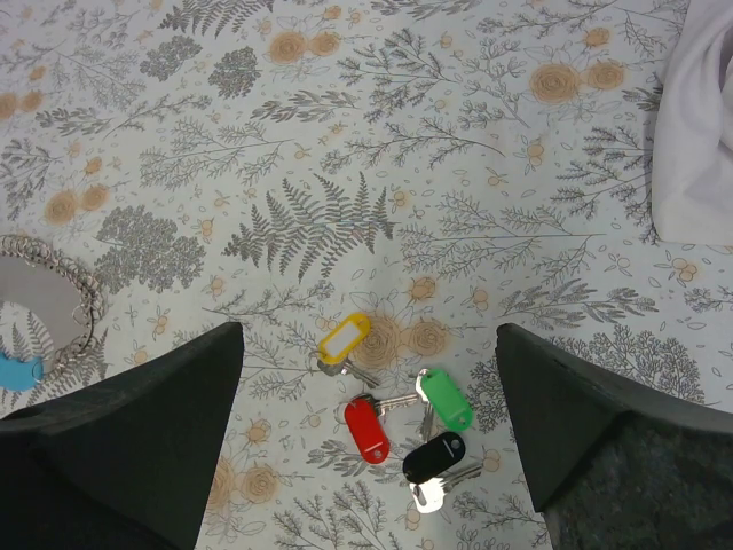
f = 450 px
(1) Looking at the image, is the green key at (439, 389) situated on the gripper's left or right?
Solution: right
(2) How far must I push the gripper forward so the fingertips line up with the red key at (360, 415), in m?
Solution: roughly 0.056 m
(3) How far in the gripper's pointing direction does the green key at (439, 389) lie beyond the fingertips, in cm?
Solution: roughly 6.8 cm
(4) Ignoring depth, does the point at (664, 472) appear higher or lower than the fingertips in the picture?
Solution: lower
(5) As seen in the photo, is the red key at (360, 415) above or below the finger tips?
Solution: below
